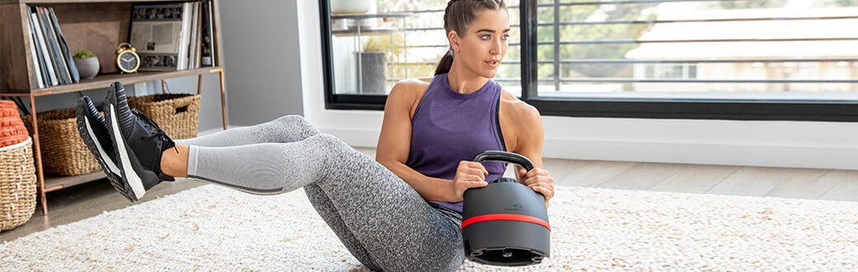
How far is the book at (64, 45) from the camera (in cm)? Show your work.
Endpoints: (47, 8), (77, 82)
Real span ≈ 27.3 cm
Span in pixels = √((77 - 47)² + (82 - 8)²) = 80 px
Focal length ≈ 830 px
Depth = focal length · real span / span in pixels = 830 · 27.3 / 80 = 283.2 cm
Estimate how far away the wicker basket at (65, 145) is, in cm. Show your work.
Endpoints: (61, 108), (73, 176)
Real span ≈ 22.8 cm
Span in pixels = √((73 - 61)² + (176 - 108)²) = 69 px
Depth = focal length · real span / span in pixels = 830 · 22.8 / 69 = 274.3 cm
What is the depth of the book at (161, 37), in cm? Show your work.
Endpoints: (158, 3), (158, 70)
Real span ≈ 27.1 cm
Span in pixels = 70 - 3 = 67 px
Depth = focal length · real span / span in pixels = 830 · 27.1 / 67 = 335.7 cm
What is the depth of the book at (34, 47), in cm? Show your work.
Endpoints: (28, 15), (44, 88)
Real span ≈ 24.0 cm
Span in pixels = √((44 - 28)² + (88 - 15)²) = 75 px
Depth = focal length · real span / span in pixels = 830 · 24.0 / 75 = 265.6 cm
